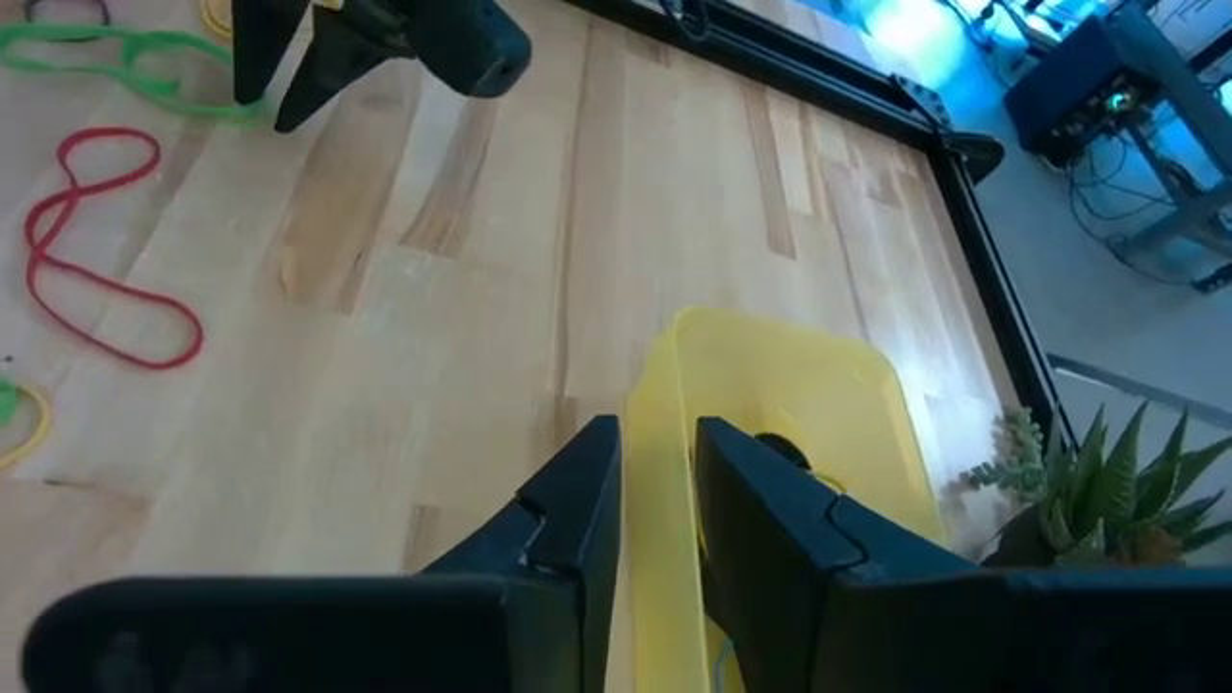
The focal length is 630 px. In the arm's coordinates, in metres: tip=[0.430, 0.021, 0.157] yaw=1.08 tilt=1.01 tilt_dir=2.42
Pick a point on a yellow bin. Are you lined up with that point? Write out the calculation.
Yellow bin: at (797, 384)
Where the gripper would land if lowered straight down: (492, 629)
Offset right in the picture: about 0.142 m
Offset up in the picture: about 0.125 m
Picture right, in the arm's axes = (cos(yaw), sin(yaw)) = (cos(1.08), sin(1.08)) = (0.471, 0.882)
Picture up, in the arm's axes = (-sin(yaw), cos(yaw)) = (-0.882, 0.471)
Move = offset right * picture right + offset up * picture up = 0.142 * (0.471, 0.882) + 0.125 * (-0.882, 0.471) = (-0.043, 0.184) m
New position = tip + move = (0.430, 0.021) + (-0.043, 0.184) = (0.387, 0.205) m
Distance to move = sqrt((-0.043)^2 + 0.184^2) = 0.189 m
Lined up (within 0.02 m)? 0.189 >= 0.02, so no
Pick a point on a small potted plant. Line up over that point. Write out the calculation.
Small potted plant: at (1102, 518)
Where the gripper would land if lowered straight down: (492, 629)
Offset right in the picture: about 0.259 m
Offset up in the picture: about 0.050 m
Picture right, in the arm's axes = (cos(yaw), sin(yaw)) = (cos(1.08), sin(1.08)) = (0.471, 0.882)
Picture up, in the arm's axes = (-sin(yaw), cos(yaw)) = (-0.882, 0.471)
Move = offset right * picture right + offset up * picture up = 0.259 * (0.471, 0.882) + 0.050 * (-0.882, 0.471) = (0.078, 0.252) m
New position = tip + move = (0.430, 0.021) + (0.078, 0.252) = (0.508, 0.273) m
Distance to move = sqrt(0.078^2 + 0.252^2) = 0.264 m
Lined up before moving (within 0.02 m)? 0.264 >= 0.02, so no
